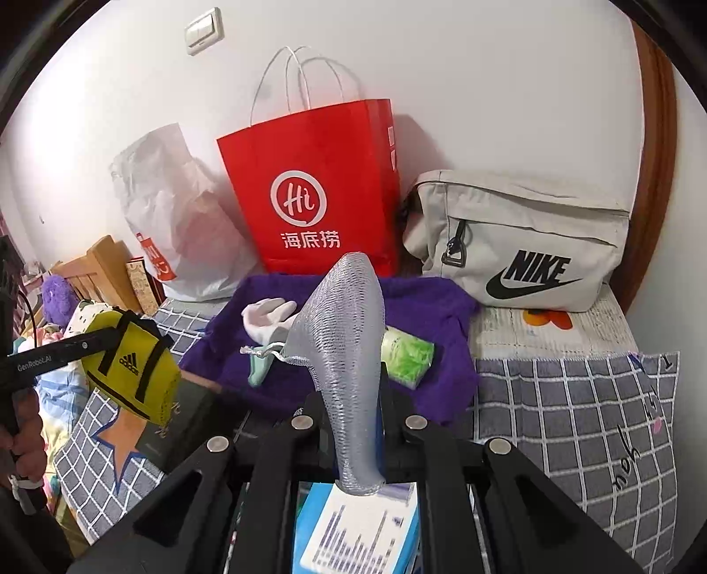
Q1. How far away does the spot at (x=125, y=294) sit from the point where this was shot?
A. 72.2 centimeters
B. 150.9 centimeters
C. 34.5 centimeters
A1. A. 72.2 centimeters

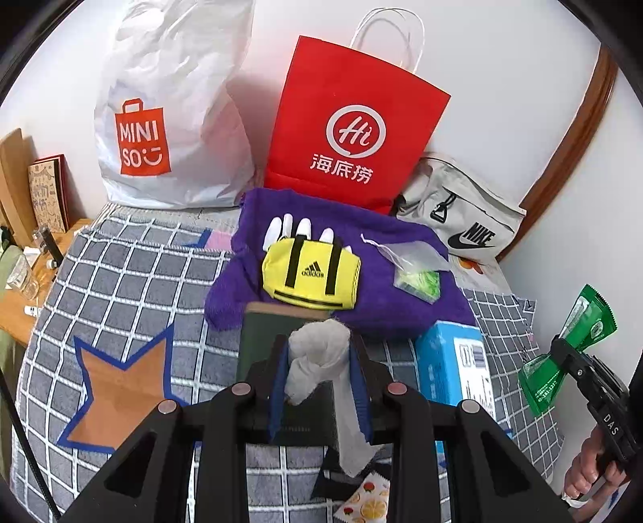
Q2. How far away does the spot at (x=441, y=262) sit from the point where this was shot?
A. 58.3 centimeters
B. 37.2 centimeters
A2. B. 37.2 centimeters

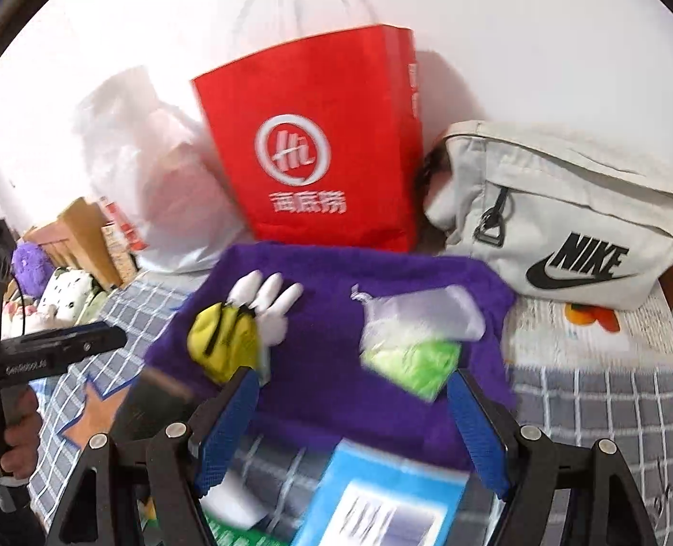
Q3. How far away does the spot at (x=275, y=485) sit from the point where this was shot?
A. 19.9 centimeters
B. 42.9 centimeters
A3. A. 19.9 centimeters

